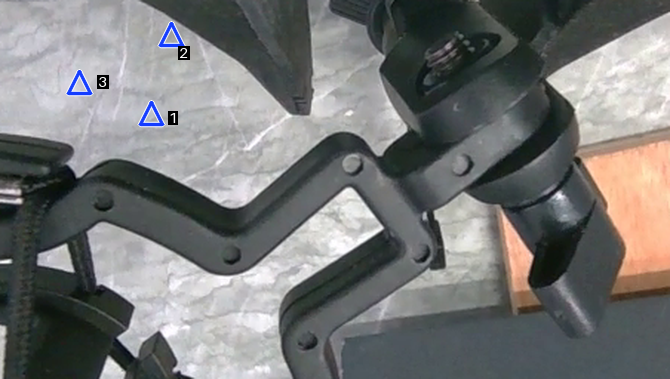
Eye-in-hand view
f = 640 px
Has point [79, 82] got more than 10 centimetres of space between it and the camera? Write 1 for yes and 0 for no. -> 1
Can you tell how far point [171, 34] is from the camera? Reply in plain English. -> 26.1 centimetres from the camera.
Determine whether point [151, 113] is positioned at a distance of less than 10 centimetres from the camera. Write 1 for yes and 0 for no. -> 0
